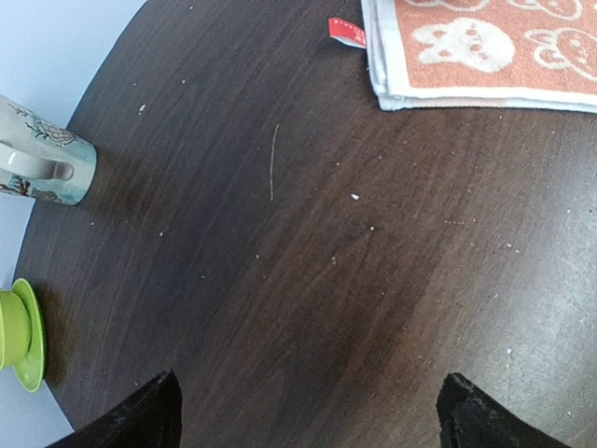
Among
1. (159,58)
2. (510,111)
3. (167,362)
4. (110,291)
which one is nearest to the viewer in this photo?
(510,111)

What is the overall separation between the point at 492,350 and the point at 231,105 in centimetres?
24.4

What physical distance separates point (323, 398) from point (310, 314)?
2.05 inches

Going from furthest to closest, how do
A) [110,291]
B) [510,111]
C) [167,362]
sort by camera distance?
[110,291] → [167,362] → [510,111]

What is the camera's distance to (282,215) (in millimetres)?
197

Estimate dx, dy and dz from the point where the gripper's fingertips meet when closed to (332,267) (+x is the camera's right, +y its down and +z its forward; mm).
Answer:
(14, -33, 87)

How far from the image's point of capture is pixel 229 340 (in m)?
0.195

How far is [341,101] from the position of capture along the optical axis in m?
0.196

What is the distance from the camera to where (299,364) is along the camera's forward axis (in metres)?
0.177

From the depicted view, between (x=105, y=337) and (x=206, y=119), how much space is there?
0.704ft

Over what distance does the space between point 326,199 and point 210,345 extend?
0.126m

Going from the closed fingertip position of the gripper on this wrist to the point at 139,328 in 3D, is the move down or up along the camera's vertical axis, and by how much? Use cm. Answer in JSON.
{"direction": "down", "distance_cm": 2.4}

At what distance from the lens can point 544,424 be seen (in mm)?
122

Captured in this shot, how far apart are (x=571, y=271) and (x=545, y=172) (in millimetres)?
59

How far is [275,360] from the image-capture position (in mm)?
182

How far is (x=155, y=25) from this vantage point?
0.992 ft

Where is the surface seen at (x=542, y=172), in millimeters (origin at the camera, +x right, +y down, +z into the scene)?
(138, -36, 146)

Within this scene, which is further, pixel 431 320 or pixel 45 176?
pixel 45 176

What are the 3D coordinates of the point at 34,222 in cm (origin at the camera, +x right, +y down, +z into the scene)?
(-38.3, -1.5, 32.9)

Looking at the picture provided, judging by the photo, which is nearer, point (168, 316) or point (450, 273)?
point (450, 273)

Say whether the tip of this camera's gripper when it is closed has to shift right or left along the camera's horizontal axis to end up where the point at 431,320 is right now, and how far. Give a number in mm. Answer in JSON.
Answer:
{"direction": "right", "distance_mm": 67}

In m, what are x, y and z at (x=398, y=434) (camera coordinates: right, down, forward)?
(0.053, 0.116, 0.150)

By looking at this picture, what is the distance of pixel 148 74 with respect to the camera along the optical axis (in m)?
0.280

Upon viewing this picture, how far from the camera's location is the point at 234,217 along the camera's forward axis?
0.683ft

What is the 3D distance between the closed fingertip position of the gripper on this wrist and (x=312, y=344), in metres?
0.085

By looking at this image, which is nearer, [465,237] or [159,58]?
[465,237]

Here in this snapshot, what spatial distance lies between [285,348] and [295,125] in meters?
0.145
